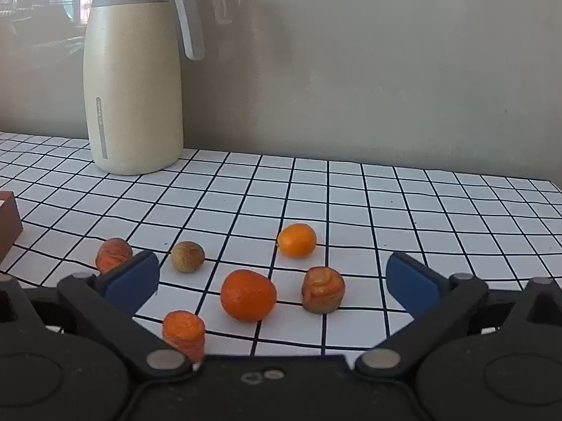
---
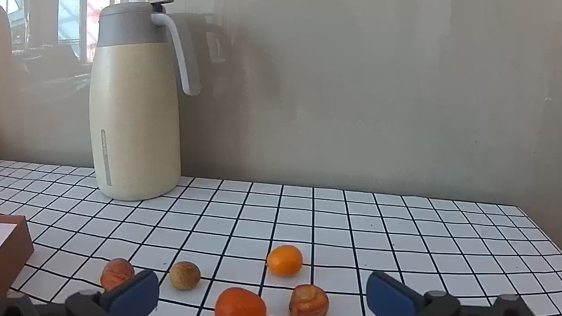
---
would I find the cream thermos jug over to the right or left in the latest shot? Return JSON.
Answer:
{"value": "left"}
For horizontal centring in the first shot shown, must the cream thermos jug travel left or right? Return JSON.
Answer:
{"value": "right"}
